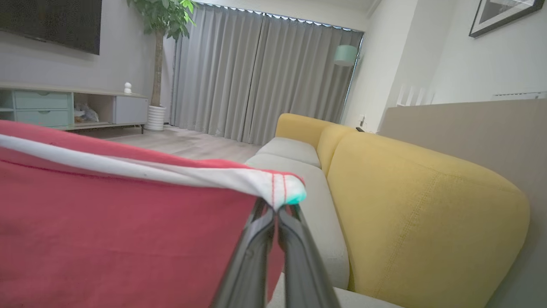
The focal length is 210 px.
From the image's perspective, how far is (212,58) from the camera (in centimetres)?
370.0

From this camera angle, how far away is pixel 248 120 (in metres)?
3.798

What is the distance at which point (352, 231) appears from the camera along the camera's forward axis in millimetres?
755

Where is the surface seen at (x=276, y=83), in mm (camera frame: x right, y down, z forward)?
(50, -1158, 3636)

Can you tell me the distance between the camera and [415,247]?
19.04 inches

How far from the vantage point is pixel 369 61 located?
258.2 centimetres

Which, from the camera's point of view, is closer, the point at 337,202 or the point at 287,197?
the point at 287,197

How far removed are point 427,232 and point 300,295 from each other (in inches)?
22.26

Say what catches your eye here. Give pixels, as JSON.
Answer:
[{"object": "garment", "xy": [118, 224]}]

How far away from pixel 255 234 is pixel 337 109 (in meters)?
3.751

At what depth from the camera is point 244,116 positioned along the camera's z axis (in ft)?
12.459

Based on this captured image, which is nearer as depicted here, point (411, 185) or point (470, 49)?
point (411, 185)

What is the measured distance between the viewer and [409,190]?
1.716ft

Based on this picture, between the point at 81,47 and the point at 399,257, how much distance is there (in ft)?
10.079

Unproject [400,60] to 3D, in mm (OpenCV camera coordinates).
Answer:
(945, -689, 1615)

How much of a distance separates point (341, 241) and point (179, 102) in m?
3.925

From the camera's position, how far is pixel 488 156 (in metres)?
0.648

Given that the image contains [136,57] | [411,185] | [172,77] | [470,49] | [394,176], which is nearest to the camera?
[411,185]
